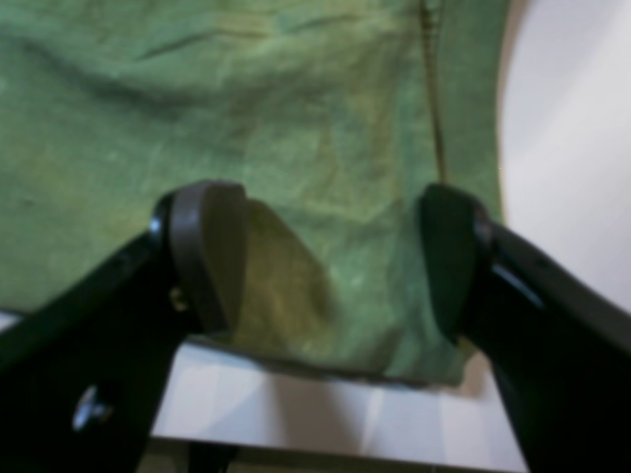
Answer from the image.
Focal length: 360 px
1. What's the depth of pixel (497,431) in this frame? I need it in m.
~0.113m.
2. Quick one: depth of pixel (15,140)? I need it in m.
~0.111m.
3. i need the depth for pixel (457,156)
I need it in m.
~0.102m.
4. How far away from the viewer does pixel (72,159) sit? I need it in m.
~0.111m.
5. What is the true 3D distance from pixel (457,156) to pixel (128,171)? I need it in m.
~0.097m.
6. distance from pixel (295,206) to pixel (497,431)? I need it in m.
~0.096m.
